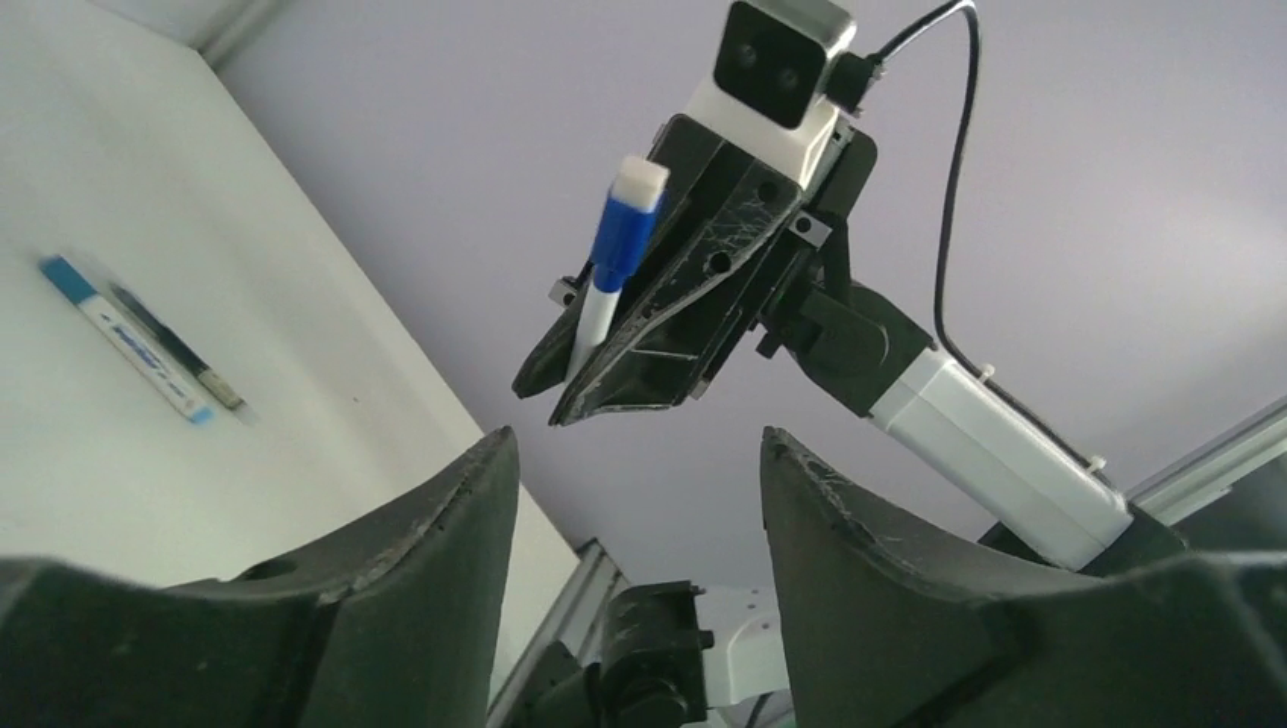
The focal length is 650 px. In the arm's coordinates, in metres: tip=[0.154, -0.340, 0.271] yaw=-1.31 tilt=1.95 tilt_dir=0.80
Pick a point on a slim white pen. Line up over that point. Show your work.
Slim white pen: pixel (131, 340)
Where the gripper would land: below the image
Gap right in the image ≈ -0.170 m
Gap up in the image ≈ 0.232 m
Image right, in the arm's axes = (cos(yaw), sin(yaw)) = (cos(-1.31), sin(-1.31)) = (0.258, -0.966)
Image up, in the arm's axes = (-sin(yaw), cos(yaw)) = (0.966, 0.258)
Move = gap right · image right + gap up · image up = -0.170 · (0.258, -0.966) + 0.232 · (0.966, 0.258) = (0.180, 0.224) m
New position = tip + move = (0.154, -0.340) + (0.180, 0.224) = (0.334, -0.116) m
Distance to move = √(0.180² + 0.224²) = 0.287 m
Lined up already (within 0.02 m)? 0.287 ≥ 0.02, so no
